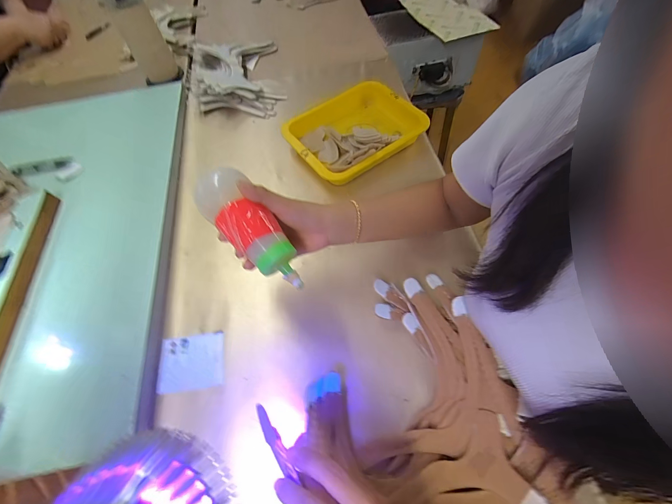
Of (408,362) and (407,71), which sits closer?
(408,362)

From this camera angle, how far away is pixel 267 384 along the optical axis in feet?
1.32

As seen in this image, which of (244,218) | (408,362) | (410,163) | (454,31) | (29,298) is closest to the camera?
(244,218)

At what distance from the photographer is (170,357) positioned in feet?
1.37

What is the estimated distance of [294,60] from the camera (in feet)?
3.59

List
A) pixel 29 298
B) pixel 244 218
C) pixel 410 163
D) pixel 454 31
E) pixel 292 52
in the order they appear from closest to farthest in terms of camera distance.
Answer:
pixel 244 218, pixel 29 298, pixel 410 163, pixel 454 31, pixel 292 52

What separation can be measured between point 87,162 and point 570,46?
2043 millimetres

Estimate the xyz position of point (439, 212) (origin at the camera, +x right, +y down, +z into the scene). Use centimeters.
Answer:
(15.7, -5.9, 44.0)

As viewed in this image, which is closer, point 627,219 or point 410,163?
point 627,219

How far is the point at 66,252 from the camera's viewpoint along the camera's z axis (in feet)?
1.63

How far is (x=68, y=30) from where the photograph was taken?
2.956 feet

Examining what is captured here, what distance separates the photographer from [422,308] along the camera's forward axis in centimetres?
39.8

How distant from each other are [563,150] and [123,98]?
0.81m

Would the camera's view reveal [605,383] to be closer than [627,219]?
No

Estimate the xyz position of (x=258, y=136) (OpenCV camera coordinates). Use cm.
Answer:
(-17.0, -25.4, 63.4)

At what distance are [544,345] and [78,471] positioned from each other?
46.6 centimetres

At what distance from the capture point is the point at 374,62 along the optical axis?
2.491ft

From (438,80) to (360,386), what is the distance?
0.91 m

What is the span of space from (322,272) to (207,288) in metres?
0.19

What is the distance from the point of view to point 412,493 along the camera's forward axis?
1.000 feet

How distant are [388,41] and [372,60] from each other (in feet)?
0.48

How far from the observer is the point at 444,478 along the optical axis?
12.29 inches

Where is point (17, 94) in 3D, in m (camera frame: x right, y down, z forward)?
(-0.833, -0.411, 0.755)
